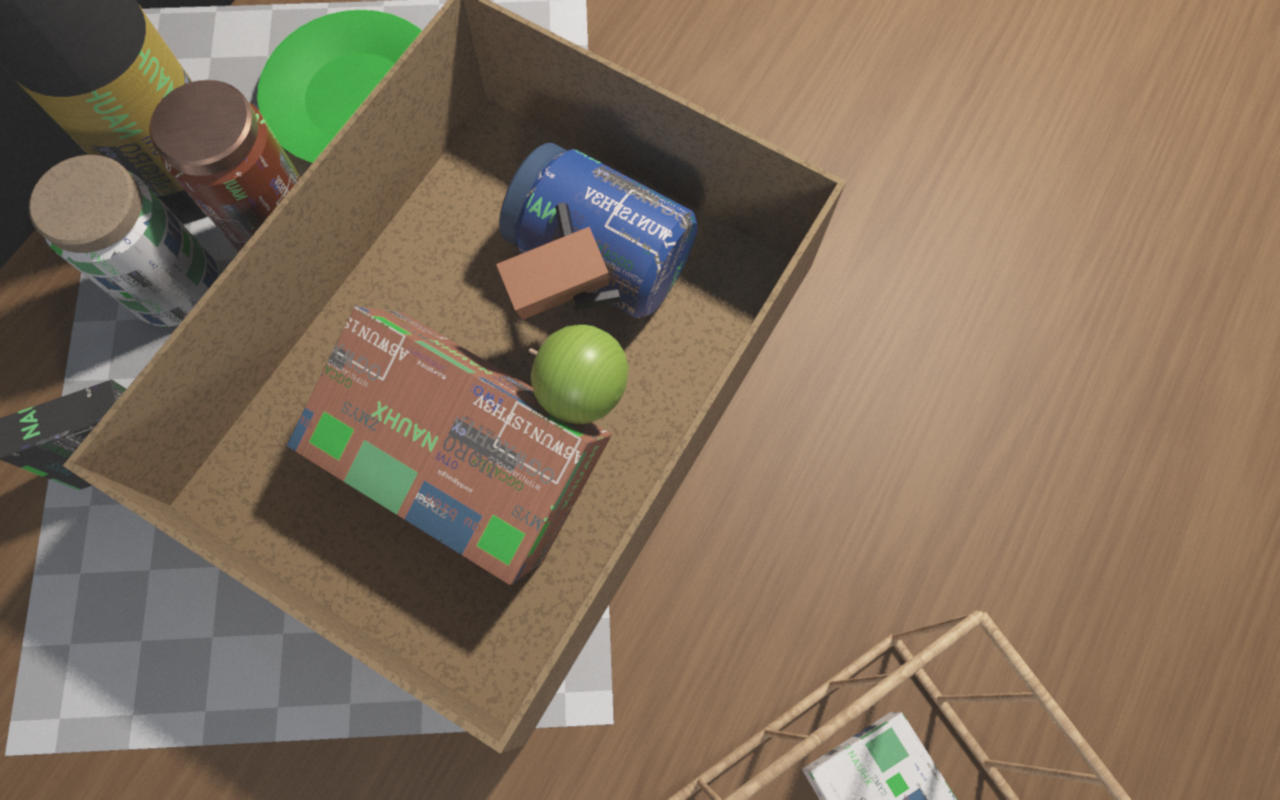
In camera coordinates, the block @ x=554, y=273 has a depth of five hundred sixty-seven millimetres.
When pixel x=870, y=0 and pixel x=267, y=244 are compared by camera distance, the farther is pixel x=870, y=0.
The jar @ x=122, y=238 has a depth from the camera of five hundred eighty millimetres.
